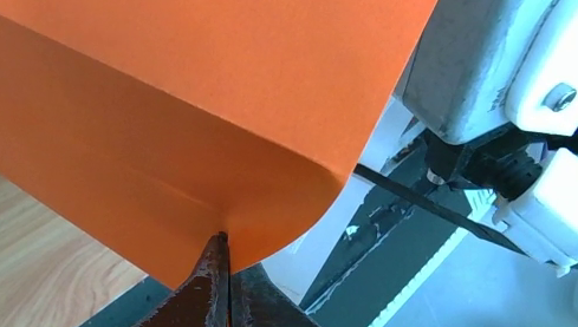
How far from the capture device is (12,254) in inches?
10.73

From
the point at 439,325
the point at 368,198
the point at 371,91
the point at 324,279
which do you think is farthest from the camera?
the point at 439,325

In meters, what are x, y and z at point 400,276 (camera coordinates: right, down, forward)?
(0.099, 0.103, 0.470)

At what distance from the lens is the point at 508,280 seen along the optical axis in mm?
585

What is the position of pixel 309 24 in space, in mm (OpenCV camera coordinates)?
(3, -23, 85)

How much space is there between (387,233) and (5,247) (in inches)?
12.34

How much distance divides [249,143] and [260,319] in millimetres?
30

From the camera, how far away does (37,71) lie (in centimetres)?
10.6

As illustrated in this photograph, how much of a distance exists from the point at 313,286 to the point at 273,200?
327mm

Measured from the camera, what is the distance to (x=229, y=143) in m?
0.09

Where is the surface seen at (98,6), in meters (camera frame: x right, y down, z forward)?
(-0.035, -0.029, 0.092)

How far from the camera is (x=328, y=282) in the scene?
417 mm

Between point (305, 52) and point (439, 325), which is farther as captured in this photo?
point (439, 325)

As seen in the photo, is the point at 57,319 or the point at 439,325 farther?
the point at 439,325

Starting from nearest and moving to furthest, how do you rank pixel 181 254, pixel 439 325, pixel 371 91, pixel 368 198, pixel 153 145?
pixel 371 91, pixel 153 145, pixel 181 254, pixel 368 198, pixel 439 325

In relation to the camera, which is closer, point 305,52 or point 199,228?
point 305,52

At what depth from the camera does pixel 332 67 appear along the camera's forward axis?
0.08 m

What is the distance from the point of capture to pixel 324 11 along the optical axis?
8.5 centimetres

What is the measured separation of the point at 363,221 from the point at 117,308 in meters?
0.22

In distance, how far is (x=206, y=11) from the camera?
8.8cm

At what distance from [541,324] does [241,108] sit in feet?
2.15

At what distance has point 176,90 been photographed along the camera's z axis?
8.6cm

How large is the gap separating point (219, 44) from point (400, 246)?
0.41 meters
